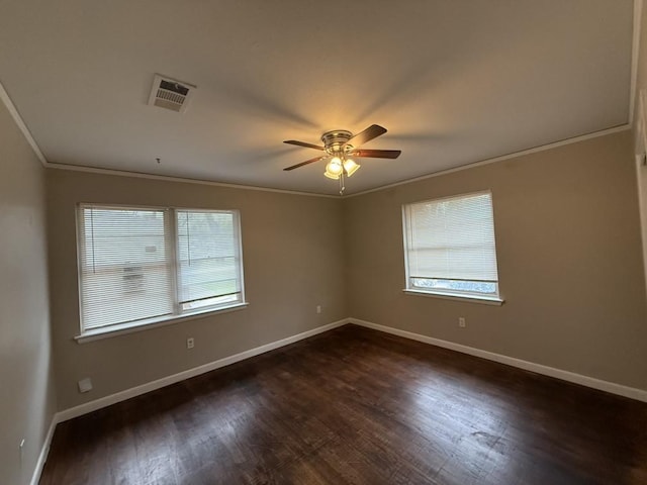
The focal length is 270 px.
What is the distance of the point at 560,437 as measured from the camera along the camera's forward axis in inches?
79.1

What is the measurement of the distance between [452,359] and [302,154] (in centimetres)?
302

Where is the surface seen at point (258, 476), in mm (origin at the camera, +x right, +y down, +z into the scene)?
(-433, 1554, 1812)

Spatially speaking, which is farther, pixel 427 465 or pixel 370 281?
pixel 370 281

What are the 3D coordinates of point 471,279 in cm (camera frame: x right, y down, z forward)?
(190, 47, 351)

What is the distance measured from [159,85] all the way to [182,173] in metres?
1.82

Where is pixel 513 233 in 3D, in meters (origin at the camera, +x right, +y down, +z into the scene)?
(2.14, -0.10, 3.08)

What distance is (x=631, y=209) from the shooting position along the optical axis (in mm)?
2379

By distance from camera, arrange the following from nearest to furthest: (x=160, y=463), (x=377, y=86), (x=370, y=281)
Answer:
(x=377, y=86) → (x=160, y=463) → (x=370, y=281)

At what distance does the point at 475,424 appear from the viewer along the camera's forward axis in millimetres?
2201

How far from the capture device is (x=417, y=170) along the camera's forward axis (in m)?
3.53

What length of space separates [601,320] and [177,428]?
13.0ft

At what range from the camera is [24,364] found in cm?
173

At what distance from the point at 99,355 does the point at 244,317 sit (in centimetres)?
155

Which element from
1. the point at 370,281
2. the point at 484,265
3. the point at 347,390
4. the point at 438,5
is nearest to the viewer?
the point at 438,5

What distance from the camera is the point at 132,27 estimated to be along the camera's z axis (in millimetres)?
1098

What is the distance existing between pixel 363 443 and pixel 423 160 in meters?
2.79

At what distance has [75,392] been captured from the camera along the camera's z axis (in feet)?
8.52

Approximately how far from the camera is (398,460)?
6.15 ft

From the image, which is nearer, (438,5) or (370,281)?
(438,5)

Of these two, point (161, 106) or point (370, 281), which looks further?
point (370, 281)

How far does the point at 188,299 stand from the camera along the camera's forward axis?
3389mm

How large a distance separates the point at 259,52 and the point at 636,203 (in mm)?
3226
